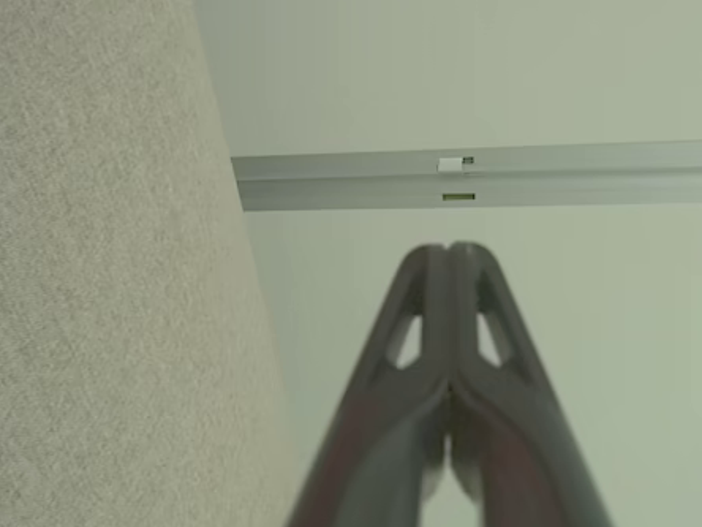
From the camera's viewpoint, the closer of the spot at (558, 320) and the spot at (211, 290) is the spot at (211, 290).
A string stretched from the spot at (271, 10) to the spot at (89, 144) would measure 461 millimetres.
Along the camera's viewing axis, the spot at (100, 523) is 288 millimetres out.
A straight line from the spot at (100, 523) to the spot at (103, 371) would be 54 millimetres long.
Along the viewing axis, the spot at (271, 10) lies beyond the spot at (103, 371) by 411 millimetres.
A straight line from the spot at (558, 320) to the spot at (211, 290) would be 564 millimetres long.
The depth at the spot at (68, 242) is 268 millimetres.
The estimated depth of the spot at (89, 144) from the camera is 283 millimetres.
